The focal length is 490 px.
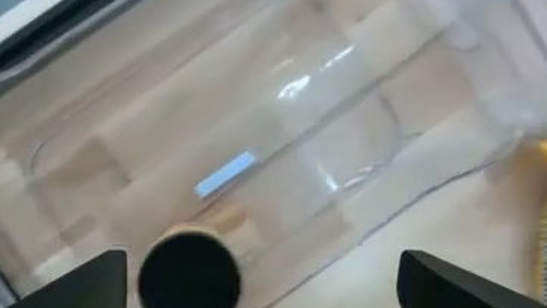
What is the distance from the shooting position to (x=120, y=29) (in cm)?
32.0

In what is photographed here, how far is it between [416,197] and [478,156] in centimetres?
5.2

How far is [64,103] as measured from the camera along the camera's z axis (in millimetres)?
311

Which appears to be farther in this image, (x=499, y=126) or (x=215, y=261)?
(x=499, y=126)

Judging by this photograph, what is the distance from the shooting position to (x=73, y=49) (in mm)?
315

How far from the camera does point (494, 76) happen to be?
0.35 meters

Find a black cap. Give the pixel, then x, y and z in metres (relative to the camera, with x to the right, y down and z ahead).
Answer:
(186,283), at (-0.037, 0.056, 0.205)

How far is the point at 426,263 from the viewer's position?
0.10m

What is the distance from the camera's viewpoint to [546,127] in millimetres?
357

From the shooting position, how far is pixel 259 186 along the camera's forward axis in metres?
0.33

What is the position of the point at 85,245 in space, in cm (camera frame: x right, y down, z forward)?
(-12.3, 6.0, 30.5)

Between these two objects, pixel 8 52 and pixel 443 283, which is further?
pixel 8 52

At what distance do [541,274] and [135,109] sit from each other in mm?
290

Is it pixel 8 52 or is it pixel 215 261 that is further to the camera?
pixel 8 52

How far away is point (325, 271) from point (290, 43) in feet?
0.51

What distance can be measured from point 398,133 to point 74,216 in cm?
22.2

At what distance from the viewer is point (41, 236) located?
0.30 metres

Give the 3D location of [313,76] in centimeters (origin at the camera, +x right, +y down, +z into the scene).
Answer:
(2.6, -5.2, 33.7)
